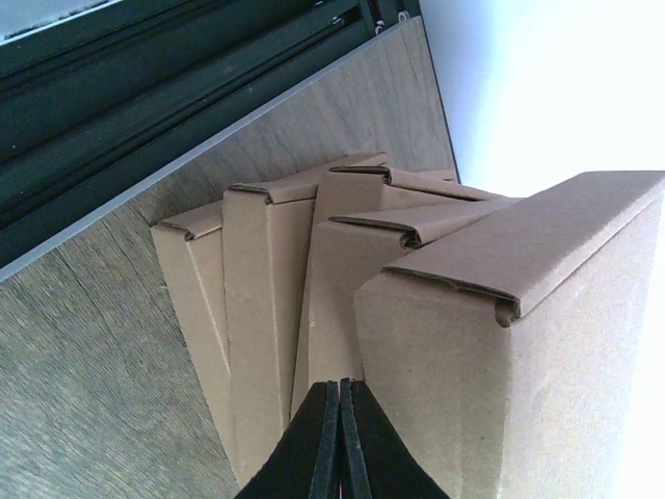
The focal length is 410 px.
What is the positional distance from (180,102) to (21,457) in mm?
169

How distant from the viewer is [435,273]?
0.084 m

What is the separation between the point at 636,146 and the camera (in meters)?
0.282

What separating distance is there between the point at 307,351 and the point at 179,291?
7.6 centimetres

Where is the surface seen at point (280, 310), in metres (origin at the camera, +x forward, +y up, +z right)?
(0.157, -0.022, -0.022)

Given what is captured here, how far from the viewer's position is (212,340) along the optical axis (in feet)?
0.600

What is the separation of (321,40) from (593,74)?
18.4 centimetres

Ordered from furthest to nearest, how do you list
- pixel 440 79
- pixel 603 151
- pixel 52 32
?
pixel 440 79 > pixel 603 151 > pixel 52 32

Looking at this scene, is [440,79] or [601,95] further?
[440,79]

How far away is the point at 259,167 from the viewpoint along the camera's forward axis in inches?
8.61

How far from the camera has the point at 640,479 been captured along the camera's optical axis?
51.7 centimetres

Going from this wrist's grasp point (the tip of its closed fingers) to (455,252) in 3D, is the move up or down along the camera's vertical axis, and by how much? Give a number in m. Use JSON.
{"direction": "up", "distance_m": 0.035}

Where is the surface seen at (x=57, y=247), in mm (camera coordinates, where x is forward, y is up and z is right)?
(159, 2, -110)

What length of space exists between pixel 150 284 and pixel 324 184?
0.096 meters

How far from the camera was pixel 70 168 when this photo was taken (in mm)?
172

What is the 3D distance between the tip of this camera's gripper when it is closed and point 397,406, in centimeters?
1.4

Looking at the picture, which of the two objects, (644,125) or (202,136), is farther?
(644,125)

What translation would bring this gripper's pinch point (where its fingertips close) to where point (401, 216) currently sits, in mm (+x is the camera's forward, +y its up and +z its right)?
(20, 45, 18)

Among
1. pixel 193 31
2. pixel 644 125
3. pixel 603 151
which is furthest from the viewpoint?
pixel 603 151

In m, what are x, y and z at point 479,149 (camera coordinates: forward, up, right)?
(0.366, 0.094, 0.129)

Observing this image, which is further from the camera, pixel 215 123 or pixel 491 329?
pixel 215 123

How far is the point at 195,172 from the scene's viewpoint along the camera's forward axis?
0.636 feet

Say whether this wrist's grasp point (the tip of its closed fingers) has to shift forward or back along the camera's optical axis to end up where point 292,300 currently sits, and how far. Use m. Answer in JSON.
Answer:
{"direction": "forward", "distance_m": 0.066}

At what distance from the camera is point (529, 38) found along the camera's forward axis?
28.3cm

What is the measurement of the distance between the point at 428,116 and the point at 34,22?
0.249 m

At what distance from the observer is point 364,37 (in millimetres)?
276

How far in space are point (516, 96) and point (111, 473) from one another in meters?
0.356
